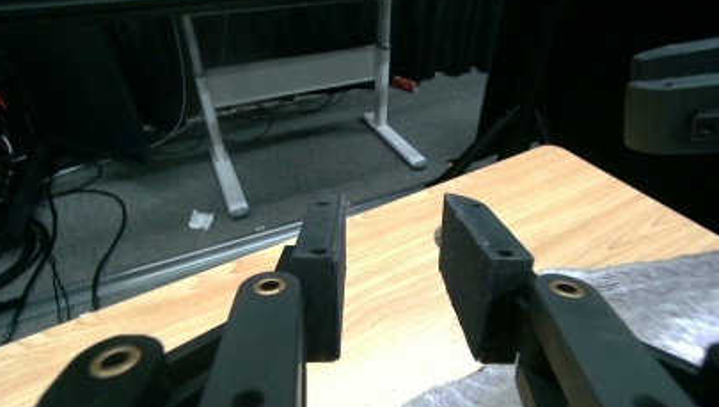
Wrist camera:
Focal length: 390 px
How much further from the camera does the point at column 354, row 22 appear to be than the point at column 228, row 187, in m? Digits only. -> 0.50
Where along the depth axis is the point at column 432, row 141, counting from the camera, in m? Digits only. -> 1.78
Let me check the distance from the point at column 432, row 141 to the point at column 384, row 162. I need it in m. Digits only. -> 0.31
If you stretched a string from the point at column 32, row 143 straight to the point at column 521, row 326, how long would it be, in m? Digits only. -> 1.92
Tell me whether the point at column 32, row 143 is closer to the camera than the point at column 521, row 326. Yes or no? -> No
